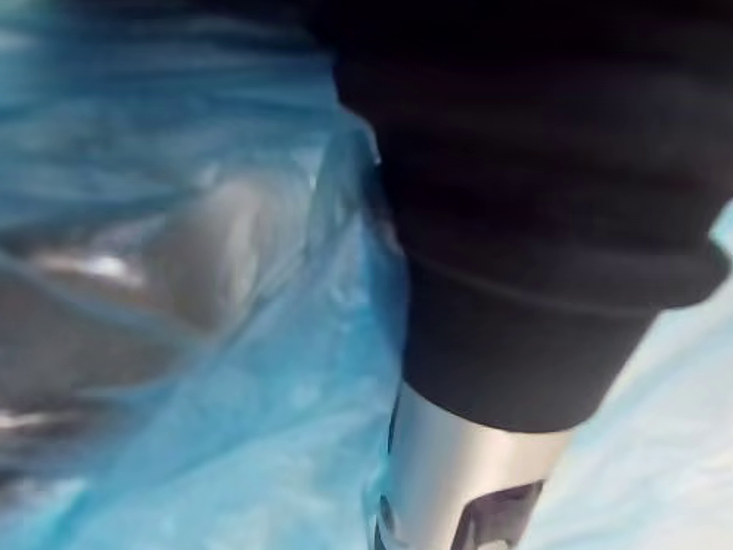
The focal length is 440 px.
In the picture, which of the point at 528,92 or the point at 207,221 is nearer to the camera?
the point at 528,92

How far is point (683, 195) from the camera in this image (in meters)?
0.08

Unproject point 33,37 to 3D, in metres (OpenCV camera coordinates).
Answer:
(-0.111, -0.079, 0.150)

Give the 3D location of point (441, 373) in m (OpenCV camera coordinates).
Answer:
(0.020, 0.026, 0.115)

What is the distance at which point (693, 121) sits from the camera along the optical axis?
0.13m

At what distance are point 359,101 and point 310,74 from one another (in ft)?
0.17

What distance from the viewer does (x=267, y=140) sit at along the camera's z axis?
5.08 inches

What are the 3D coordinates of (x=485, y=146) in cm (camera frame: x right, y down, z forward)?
(2.2, -2.3, 8.1)

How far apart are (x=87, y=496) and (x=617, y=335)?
183 mm

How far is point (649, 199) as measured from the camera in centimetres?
8.1

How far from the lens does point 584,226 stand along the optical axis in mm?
80

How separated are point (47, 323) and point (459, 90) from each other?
13.5 centimetres

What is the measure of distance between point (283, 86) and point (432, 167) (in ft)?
0.23

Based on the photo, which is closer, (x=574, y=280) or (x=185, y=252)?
(x=574, y=280)

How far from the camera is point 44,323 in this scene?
134 mm

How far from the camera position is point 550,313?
0.08 meters

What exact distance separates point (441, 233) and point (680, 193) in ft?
0.14

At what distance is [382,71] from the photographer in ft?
0.27

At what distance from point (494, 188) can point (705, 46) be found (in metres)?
0.05

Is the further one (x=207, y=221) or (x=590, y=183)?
(x=207, y=221)

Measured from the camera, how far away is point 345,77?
0.285 feet
